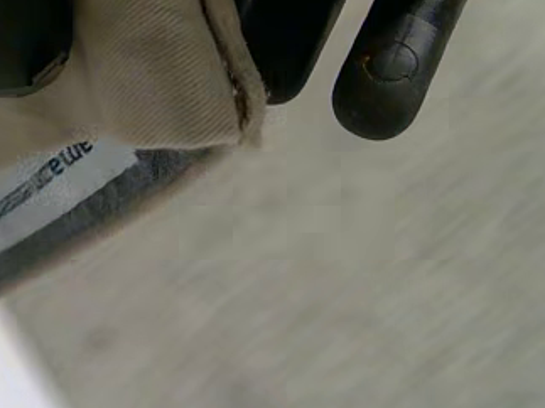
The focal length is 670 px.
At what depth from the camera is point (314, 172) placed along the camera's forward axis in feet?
2.047

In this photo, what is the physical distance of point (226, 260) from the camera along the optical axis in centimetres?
63.4

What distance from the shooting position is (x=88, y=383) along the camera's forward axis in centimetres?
65.3

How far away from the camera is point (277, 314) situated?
0.626 m

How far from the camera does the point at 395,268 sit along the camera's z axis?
24.10 inches

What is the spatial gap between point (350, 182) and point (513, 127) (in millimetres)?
145

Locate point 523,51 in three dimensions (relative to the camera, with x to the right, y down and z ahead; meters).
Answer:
(0.216, -0.134, 0.599)

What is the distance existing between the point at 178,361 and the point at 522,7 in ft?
1.459

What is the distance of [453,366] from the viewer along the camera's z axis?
23.78 inches

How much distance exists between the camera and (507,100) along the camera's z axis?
1.970 feet

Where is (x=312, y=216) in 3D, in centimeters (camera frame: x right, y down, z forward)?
(3.5, 1.0, 62.3)

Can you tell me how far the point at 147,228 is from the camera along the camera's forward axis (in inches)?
25.44

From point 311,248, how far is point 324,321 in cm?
6.4

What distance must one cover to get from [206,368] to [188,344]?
1.06 inches

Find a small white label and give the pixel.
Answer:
(31,189)
